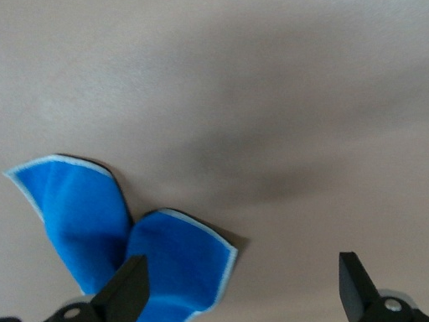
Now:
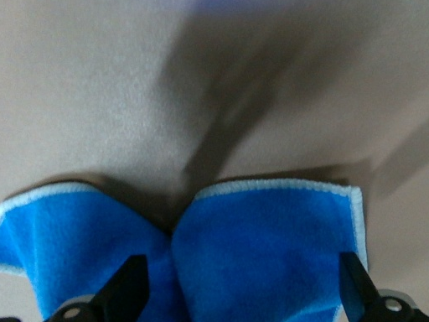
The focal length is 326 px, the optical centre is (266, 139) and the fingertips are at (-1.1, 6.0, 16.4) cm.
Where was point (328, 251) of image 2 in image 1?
[205, 276]
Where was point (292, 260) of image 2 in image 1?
[186, 267]
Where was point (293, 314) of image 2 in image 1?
[171, 293]
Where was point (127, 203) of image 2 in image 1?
[123, 195]
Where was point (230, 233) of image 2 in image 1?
[165, 237]
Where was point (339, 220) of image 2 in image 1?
[219, 261]
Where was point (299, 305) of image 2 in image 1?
[176, 291]
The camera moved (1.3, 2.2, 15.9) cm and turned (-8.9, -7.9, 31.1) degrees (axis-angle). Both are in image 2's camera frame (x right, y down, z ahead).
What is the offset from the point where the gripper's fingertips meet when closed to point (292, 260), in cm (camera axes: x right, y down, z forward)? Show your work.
In image 1: (186, 267)
Lens distortion: small
Corrected for the turn = (186, 267) rotated by (8.9, 7.9, -31.1) degrees = (293, 222)
Disparity in y = 222 − 260 = -38 px
Pixels from centre = 222 − 139 = 83 px
Depth = (focal length × move down − pixels from centre × move ahead) ÷ disparity = (326 × 2.2 − 83 × 15.9) ÷ (-38) = (717.2 − 1319.7) ÷ (-38) = -602.5 ÷ (-38) = 15.9 cm
Right of the camera = (x − centre x) × depth ÷ focal length = (292 − 266) × 15.9 ÷ 326 = 1.3 cm
Down from the camera = (y − centre y) × depth ÷ focal length = (260 − 139) × 15.9 ÷ 326 = 5.9 cm
From the fingertips = (right, down, depth) − fingertips = (1.3, 5.9, 15.9) − (-1.1, 6.0, 16.4) = (2.4, -0.1, -0.5) cm
Between the fingers? maybe
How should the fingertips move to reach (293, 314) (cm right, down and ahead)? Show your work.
In image 1: (171, 293)
Lens distortion: small
Corrected for the turn = (171, 293) rotated by (8.9, 7.9, -31.1) degrees = (293, 248)
Disparity in y = 248 − 314 = -66 px
Pixels from centre = 248 − 139 = 109 px
Depth = (focal length × move down − pixels from centre × move ahead) ÷ disparity = (326 × 2.2 − 109 × 15.9) ÷ (-66) = (717.2 − 1733.1) ÷ (-66) = -1015.9 ÷ (-66) = 15.4 cm
Right of the camera = (x − centre x) × depth ÷ focal length = (293 − 266) × 15.4 ÷ 326 = 1.3 cm
Down from the camera = (y − centre y) × depth ÷ focal length = (314 − 139) × 15.4 ÷ 326 = 8.3 cm
From the fingertips = (right, down, depth) − fingertips = (1.3, 8.3, 15.4) − (-1.1, 6.0, 16.4) = (2.4, 2.3, -1.0) cm
Between the fingers? no
